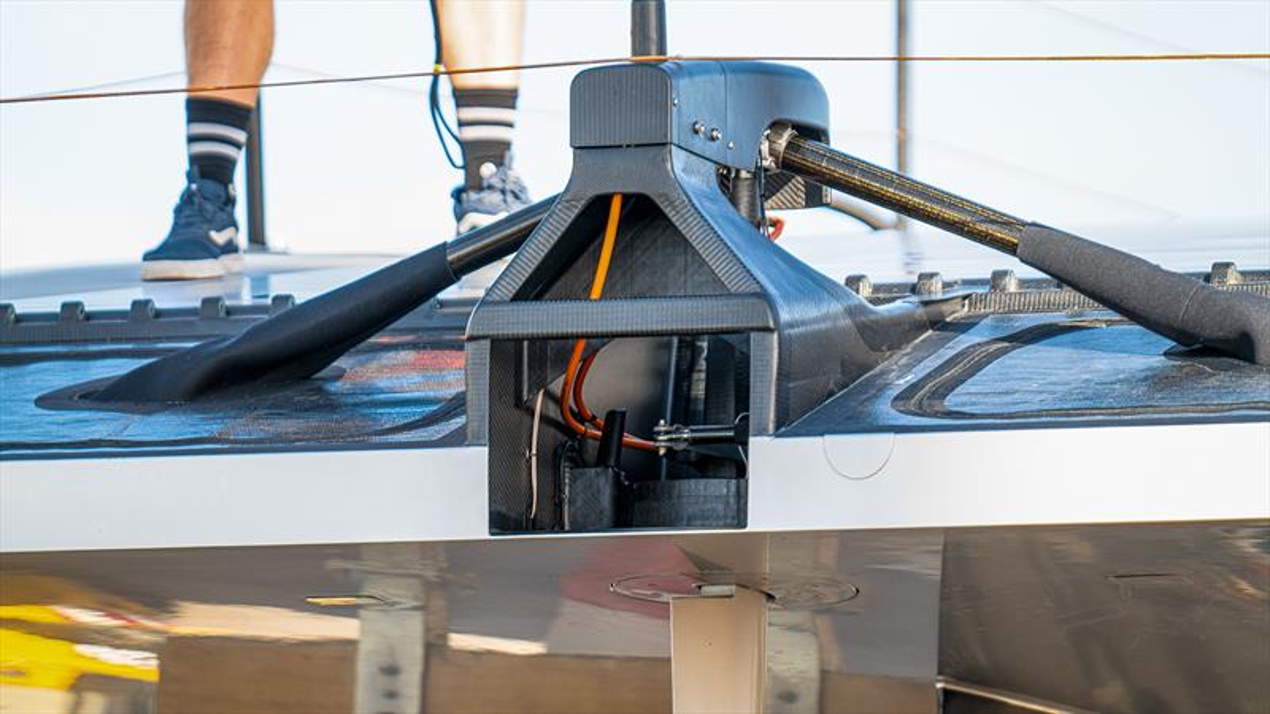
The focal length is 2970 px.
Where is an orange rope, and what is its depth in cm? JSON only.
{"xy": [580, 343], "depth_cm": 353.5}
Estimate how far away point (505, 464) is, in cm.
342.4
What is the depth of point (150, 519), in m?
3.42
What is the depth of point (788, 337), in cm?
337.0
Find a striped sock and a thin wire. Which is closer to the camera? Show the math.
Striped sock: at (484, 129), depth ≈ 473.4 cm
Thin wire: at (534, 457), depth ≈ 347.6 cm
Comparison: 347.6 < 473.4
Answer: thin wire
